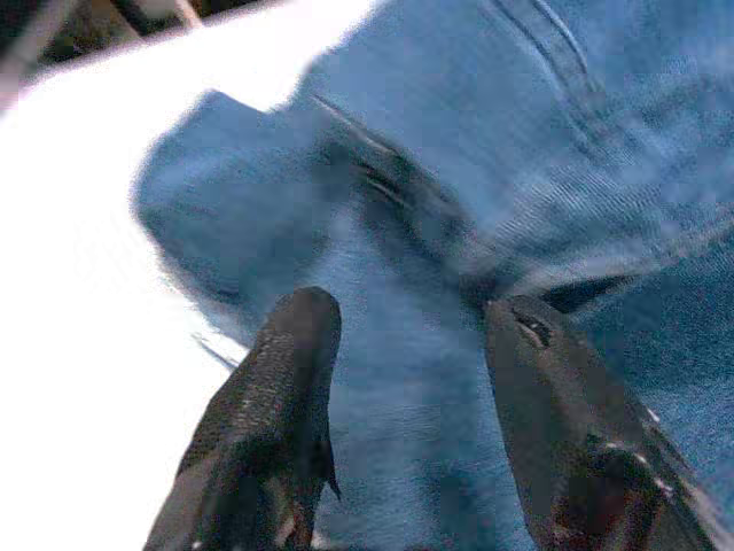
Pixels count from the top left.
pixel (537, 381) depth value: 7.1 cm
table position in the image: (80, 287)
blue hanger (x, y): Blue hanger not found
